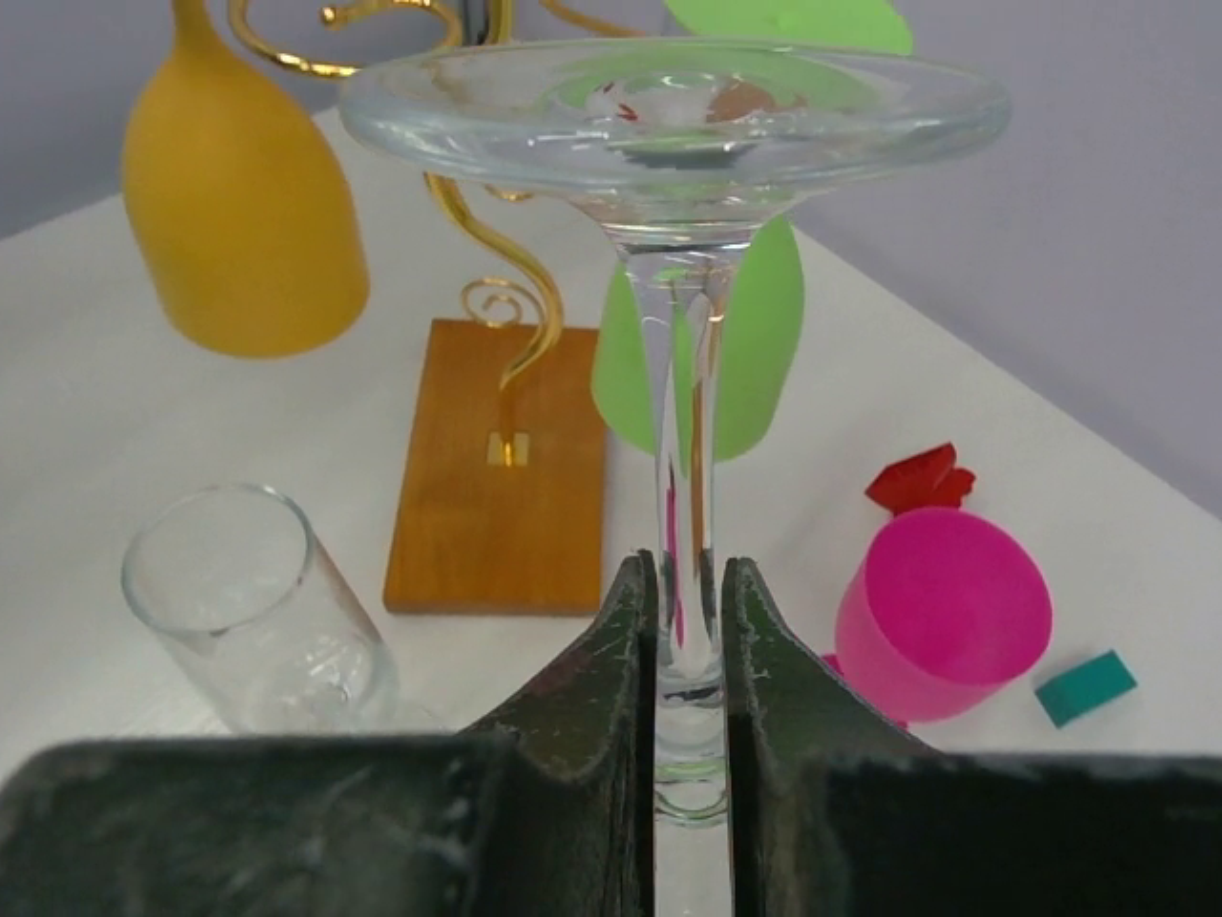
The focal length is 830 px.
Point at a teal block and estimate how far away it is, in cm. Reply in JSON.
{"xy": [1095, 682], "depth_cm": 49.2}
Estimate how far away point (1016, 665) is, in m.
0.336
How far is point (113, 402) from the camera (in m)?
0.512
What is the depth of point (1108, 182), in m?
0.543
